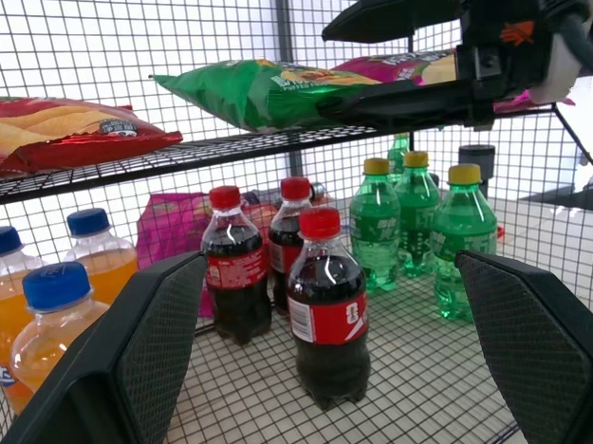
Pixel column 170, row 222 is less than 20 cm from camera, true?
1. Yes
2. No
2.
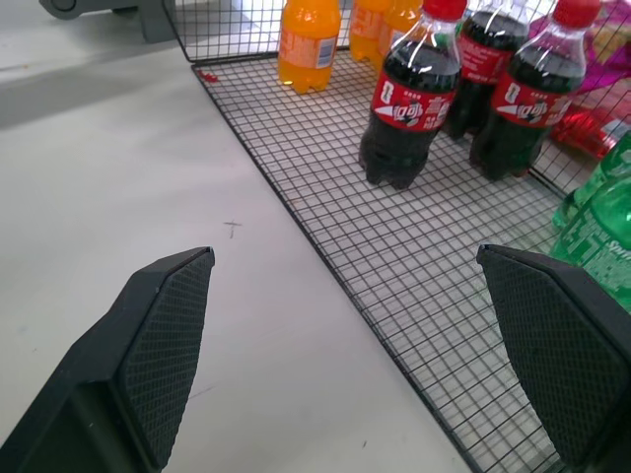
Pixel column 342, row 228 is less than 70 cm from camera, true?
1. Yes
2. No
1.
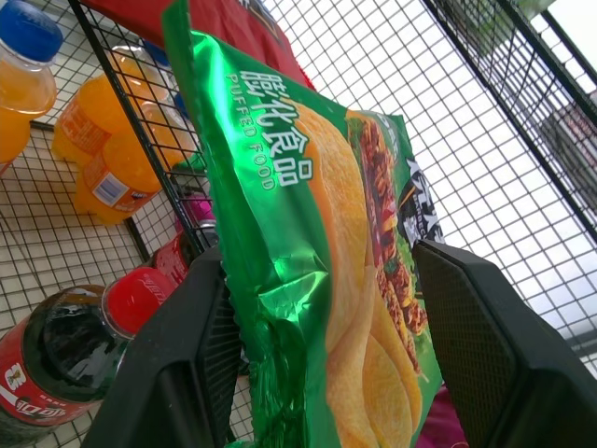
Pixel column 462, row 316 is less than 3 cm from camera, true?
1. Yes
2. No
2.
